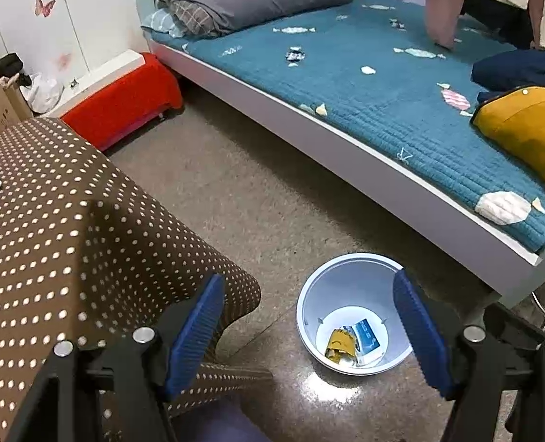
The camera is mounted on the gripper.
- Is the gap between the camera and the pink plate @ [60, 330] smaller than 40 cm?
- I don't see the pink plate anywhere in the frame.
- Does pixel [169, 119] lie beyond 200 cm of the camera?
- Nope
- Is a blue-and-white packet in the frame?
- Yep
